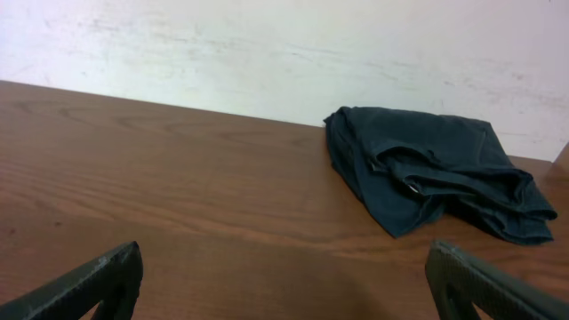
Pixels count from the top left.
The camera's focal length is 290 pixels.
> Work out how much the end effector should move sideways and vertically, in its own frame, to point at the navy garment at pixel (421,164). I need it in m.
The sideways and vertical offset from the gripper's axis to the navy garment at pixel (421,164) is 0.171 meters to the right and 0.082 meters down.
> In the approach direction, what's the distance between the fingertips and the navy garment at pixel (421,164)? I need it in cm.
The navy garment at pixel (421,164) is 25.0 centimeters ahead.
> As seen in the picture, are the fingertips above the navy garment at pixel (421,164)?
No.
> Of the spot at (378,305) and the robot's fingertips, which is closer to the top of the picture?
The robot's fingertips are nearer the top of the picture than the spot at (378,305).
